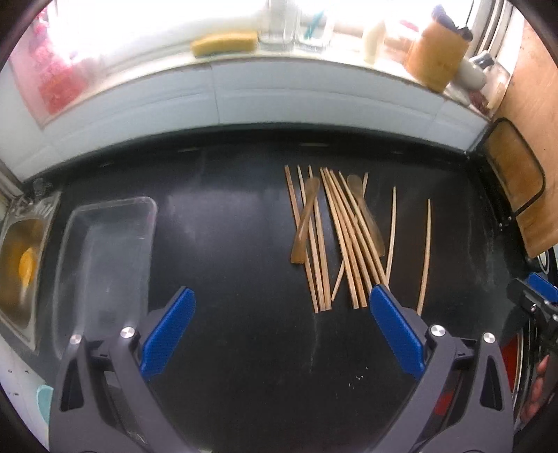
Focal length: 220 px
[request] How far from the camera would you say the surface at <343, 310> is? Roughly is fine.
[reply] ~27 centimetres.
[request] I need to know which is nearer the camera, the surface at <315, 151> or the surface at <435, 317>.
[reply] The surface at <435, 317>.
[request] Estimate how far the surface at <266, 345> lies from the surface at <409, 143> in the physical scene. Roughly is fine.
[reply] ~49 centimetres.
